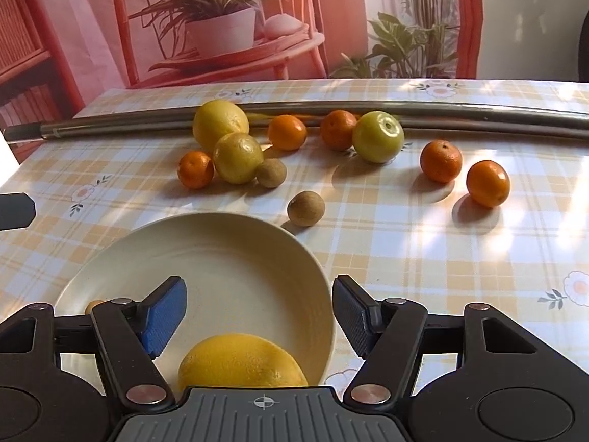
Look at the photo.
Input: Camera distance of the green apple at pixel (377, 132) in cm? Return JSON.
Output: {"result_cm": 31.6}
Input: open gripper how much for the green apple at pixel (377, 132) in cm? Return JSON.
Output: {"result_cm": 4.5}
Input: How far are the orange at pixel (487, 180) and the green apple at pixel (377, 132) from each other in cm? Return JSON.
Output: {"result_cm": 10.5}
